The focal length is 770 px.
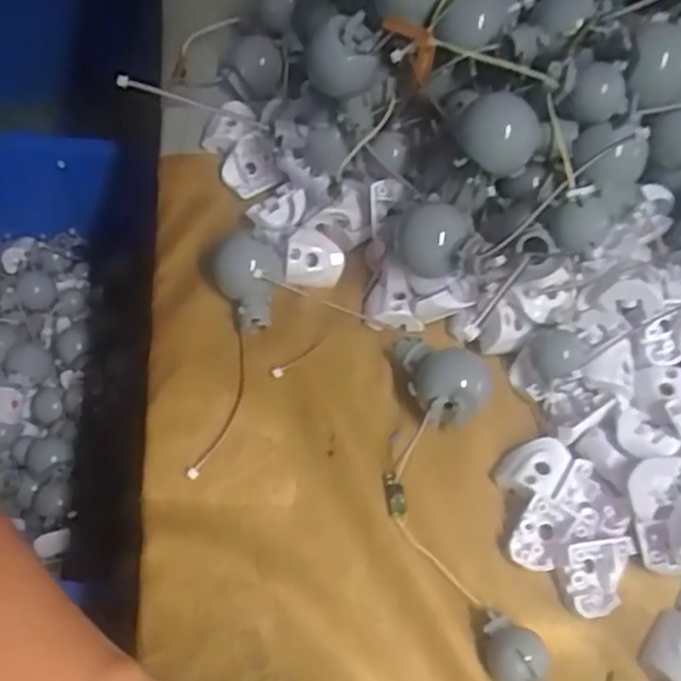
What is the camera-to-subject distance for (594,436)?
1.172ft

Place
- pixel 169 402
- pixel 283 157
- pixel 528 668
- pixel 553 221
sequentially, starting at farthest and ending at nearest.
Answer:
pixel 283 157
pixel 169 402
pixel 553 221
pixel 528 668

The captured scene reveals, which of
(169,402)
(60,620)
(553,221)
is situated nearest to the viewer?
(60,620)

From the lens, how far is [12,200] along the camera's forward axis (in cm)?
77.7

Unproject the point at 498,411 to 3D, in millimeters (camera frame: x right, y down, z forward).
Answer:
(80, 36, 389)

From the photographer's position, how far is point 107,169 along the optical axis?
2.459 feet

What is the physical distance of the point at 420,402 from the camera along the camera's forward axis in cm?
36.9

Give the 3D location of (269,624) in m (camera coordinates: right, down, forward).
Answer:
(-0.031, 0.122, 0.326)

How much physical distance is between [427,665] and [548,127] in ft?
0.808

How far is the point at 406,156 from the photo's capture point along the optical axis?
16.42 inches

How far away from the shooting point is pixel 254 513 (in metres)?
0.353

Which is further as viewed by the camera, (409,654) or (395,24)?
(395,24)

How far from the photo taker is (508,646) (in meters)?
0.305

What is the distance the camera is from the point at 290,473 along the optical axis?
0.362 meters

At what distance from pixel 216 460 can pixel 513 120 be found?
21.0 centimetres

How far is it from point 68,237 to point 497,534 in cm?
60.7

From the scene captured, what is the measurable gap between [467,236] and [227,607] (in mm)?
200

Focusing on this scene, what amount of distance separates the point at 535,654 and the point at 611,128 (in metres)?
0.234

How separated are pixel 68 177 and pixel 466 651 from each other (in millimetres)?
616

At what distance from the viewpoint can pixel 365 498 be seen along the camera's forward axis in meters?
0.354

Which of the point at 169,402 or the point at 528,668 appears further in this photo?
the point at 169,402

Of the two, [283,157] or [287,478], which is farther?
[283,157]

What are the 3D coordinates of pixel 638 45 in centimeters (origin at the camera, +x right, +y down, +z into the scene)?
(13.5, -13.4, 35.3)
